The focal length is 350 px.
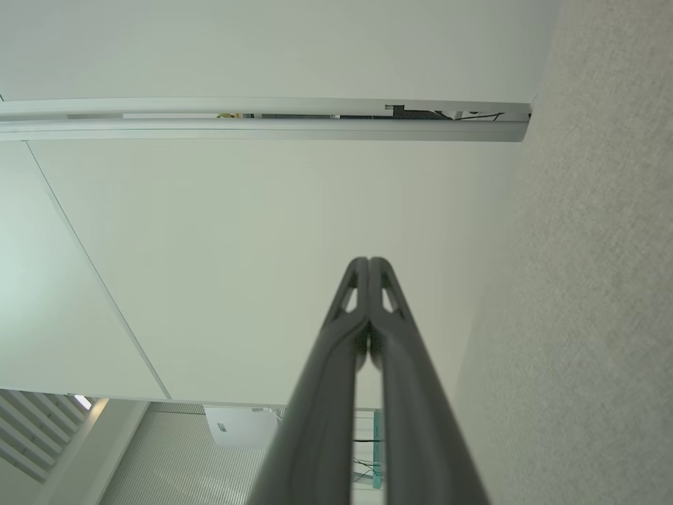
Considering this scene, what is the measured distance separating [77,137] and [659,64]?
90.3cm

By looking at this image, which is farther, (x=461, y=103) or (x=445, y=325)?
(x=445, y=325)

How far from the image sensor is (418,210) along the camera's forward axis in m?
0.724

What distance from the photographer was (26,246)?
936 millimetres

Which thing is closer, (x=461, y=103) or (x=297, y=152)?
(x=461, y=103)

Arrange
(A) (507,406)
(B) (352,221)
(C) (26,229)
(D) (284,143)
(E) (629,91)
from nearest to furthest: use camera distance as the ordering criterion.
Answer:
(E) (629,91), (A) (507,406), (D) (284,143), (B) (352,221), (C) (26,229)

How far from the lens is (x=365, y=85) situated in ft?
1.964

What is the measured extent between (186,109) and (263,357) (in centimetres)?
74.5

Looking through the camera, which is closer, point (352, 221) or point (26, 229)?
point (352, 221)

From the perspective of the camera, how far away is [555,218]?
24.5 centimetres

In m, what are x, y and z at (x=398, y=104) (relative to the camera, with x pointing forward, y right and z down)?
(0.607, 0.111, -0.265)

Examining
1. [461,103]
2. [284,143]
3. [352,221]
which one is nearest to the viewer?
[461,103]

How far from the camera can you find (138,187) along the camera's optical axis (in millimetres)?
784

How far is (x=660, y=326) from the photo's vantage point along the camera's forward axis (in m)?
0.145

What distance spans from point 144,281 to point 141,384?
1.785 feet

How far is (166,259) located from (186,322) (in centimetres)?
24.0

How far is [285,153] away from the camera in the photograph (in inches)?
27.33

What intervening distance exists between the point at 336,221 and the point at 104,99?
49.5 cm

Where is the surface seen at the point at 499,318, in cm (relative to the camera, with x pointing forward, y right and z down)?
(37.2, 18.3, 7.4)

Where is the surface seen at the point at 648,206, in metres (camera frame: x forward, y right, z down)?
(0.153, 0.155, -0.023)

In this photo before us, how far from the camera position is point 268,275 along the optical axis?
89.2 cm

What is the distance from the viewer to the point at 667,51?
14.1 centimetres

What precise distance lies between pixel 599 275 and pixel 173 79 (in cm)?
71.4
